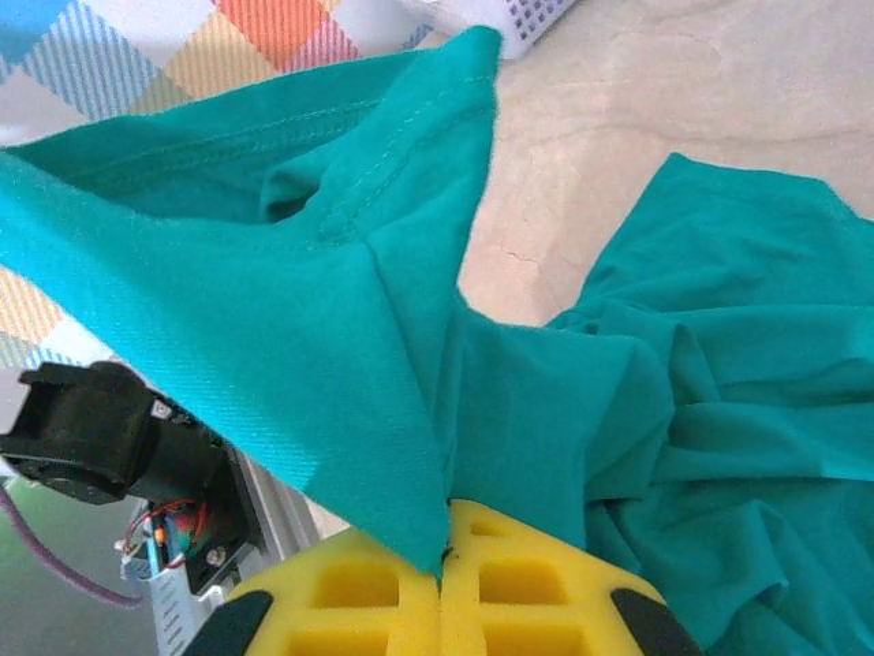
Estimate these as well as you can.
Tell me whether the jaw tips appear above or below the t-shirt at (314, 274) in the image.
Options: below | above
below
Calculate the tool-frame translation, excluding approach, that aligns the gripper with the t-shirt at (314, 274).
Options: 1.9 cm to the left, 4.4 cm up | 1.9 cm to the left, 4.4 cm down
1.9 cm to the left, 4.4 cm up
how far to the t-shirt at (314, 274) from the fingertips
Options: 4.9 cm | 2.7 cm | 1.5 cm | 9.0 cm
4.9 cm
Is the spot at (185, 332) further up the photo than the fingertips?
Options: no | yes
yes
